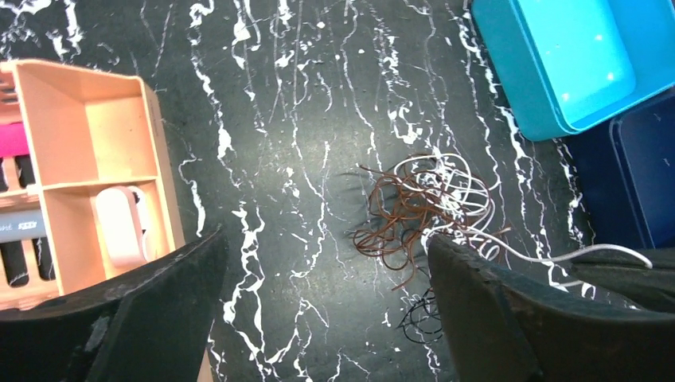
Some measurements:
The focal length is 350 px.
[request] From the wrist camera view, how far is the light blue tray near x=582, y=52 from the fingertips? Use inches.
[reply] I'd put it at 17.6 inches.
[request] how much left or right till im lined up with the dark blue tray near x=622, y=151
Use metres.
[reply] Maybe 0.304 metres to the right.
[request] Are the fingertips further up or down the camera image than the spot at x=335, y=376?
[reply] In the camera image, the fingertips appear further up.
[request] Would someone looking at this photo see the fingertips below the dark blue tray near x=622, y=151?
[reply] Yes.
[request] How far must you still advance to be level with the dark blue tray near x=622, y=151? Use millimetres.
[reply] 177 millimetres forward.
